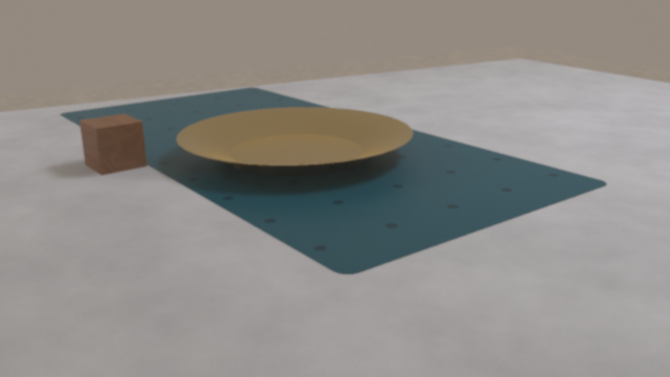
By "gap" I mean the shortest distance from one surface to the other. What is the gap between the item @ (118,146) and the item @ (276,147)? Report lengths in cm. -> Approx. 2.4cm
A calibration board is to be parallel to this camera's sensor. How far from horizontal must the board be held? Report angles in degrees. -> Approx. 71 deg
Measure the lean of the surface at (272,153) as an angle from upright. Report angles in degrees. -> Approx. 90 deg
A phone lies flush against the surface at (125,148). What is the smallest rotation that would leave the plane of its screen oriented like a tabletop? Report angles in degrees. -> Approx. 90 deg
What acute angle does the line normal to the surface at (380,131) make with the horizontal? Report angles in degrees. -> Approx. 67 deg
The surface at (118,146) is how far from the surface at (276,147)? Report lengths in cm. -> Approx. 12.8cm
